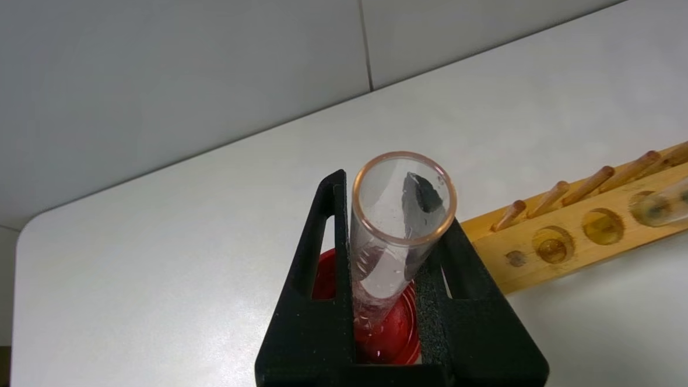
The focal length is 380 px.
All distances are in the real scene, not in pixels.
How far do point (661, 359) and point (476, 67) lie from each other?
281 millimetres

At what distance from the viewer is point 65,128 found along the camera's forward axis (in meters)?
0.306

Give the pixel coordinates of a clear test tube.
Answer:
(402, 222)

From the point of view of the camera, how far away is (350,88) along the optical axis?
0.369 metres

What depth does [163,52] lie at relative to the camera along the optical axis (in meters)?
0.270

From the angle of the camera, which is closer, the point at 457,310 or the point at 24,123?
the point at 457,310

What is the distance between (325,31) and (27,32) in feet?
0.639

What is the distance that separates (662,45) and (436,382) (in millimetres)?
437

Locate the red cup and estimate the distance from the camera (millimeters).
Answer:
(395, 333), 267 millimeters

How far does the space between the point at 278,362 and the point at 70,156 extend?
1.187ft

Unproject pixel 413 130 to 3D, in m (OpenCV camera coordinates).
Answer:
(0.066, -0.059, 0.357)

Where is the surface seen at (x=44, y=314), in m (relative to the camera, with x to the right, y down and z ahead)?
(-0.284, 0.115, 0.352)

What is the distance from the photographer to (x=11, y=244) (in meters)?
0.432

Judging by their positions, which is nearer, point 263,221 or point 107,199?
point 263,221

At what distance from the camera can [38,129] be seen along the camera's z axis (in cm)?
29.9

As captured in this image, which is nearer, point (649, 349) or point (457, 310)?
point (457, 310)

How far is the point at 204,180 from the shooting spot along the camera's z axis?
37.6cm

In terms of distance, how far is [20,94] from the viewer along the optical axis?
26.6 cm

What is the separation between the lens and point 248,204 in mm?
359
